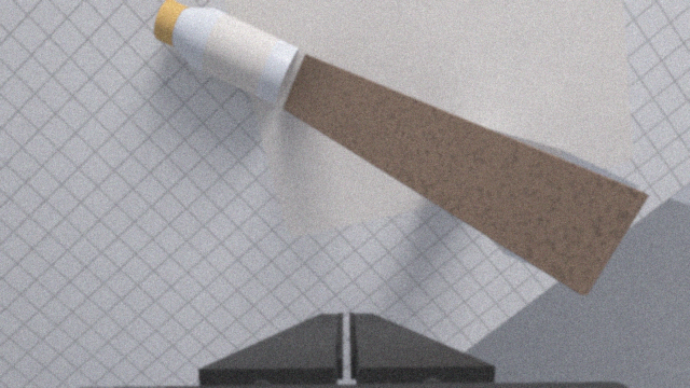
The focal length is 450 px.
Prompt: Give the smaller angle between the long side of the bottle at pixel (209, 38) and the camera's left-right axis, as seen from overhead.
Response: 25 deg

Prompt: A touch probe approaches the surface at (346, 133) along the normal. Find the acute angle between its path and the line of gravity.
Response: 53 deg

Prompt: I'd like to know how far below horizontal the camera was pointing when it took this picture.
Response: 76 deg

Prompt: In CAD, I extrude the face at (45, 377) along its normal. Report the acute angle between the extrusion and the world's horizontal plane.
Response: 90 deg

